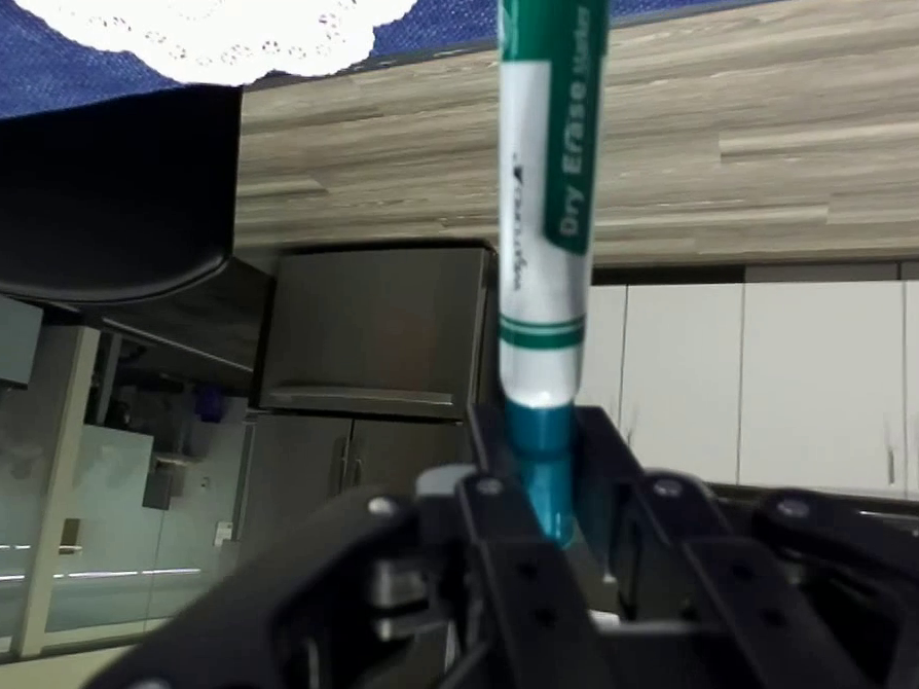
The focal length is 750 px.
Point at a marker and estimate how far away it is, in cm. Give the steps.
Location: (550, 207)
Edge pixels: (500, 273), (588, 273)
Size in the image = 588 - 500 = 88 px
True size ≈ 1.6 cm
Distance from the camera = focal length · true size / size in the image = 750 · 1.6 / 88 = 13.6 cm
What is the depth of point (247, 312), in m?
4.182
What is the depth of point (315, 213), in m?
2.850
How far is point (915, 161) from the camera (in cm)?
196.9
